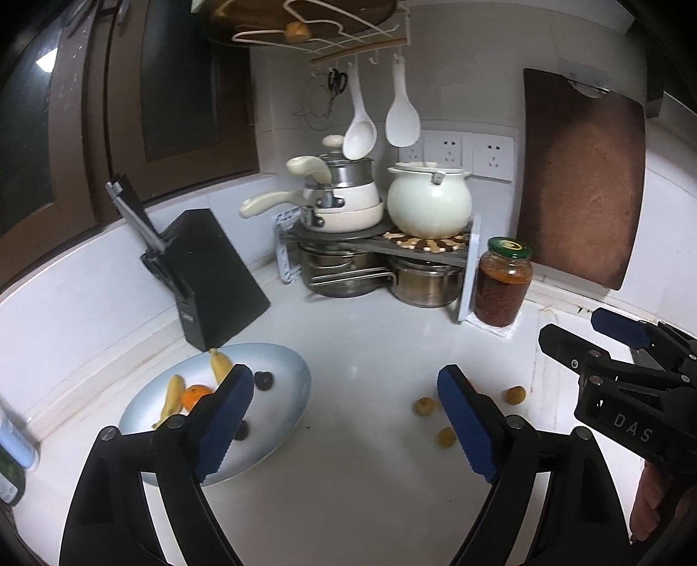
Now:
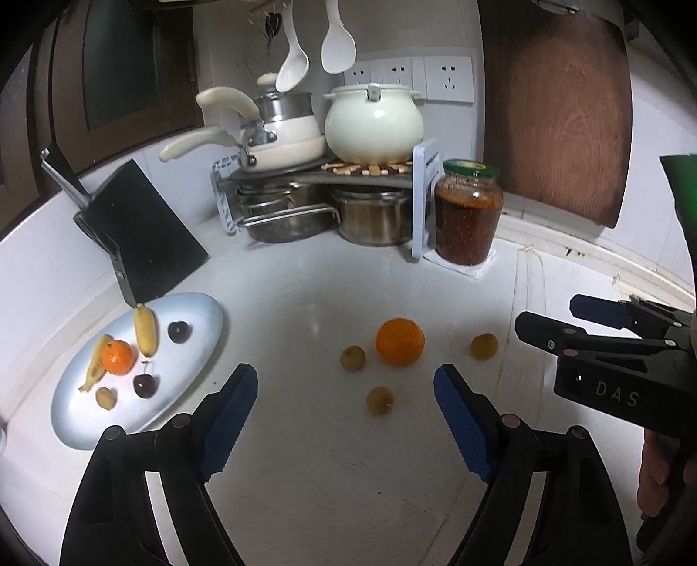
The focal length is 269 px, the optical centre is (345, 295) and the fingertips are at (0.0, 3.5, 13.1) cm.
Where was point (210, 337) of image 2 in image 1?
[297, 390]
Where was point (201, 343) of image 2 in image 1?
[289, 394]
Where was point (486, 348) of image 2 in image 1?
[517, 396]
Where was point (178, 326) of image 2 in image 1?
[265, 376]
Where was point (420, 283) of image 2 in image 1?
[464, 343]
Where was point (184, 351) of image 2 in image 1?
[272, 400]
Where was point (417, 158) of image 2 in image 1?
[472, 245]
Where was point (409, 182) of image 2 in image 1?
[462, 261]
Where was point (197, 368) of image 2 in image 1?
[287, 418]
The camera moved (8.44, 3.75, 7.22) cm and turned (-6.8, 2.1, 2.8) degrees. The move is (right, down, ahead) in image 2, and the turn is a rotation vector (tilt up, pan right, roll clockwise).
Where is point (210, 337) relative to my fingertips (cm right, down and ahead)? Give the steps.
Match in image 1: (297, 390)
Lens distortion: too large to triangulate
Estimated depth ≈ 27.8 cm
Right of the camera ≈ -15.5 cm
Down from the camera ≈ 4.8 cm
From the fingertips = (right, down, depth) − fingertips = (-15.5, 4.8, 27.8) − (0.0, 3.5, 13.1) = (-15.5, 1.3, 14.7) cm
Between the fingers? no
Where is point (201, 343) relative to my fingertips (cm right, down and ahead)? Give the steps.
Match in image 1: (289, 394)
Lens distortion: too large to triangulate
Estimated depth ≈ 28.3 cm
Right of the camera ≈ -17.2 cm
Down from the camera ≈ 5.7 cm
From the fingertips = (right, down, depth) − fingertips = (-17.2, 5.7, 28.3) − (0.0, 3.5, 13.1) = (-17.2, 2.2, 15.2) cm
Between the fingers? no
